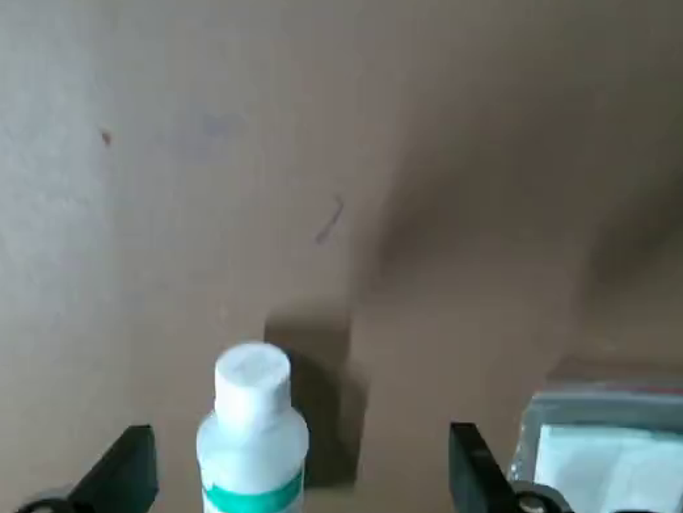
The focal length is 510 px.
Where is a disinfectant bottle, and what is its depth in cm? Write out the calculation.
Location: (252, 440)
Endpoints: (197, 453), (306, 453)
Size in the image = 306 − 197 = 109 px
True size ≈ 4.3 cm
Distance = focal length × true size / size in the image = 510 × 4.3 / 109 = 20.1 cm
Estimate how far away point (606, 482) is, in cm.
22.9
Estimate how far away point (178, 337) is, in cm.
21.9
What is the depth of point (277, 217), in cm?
19.0
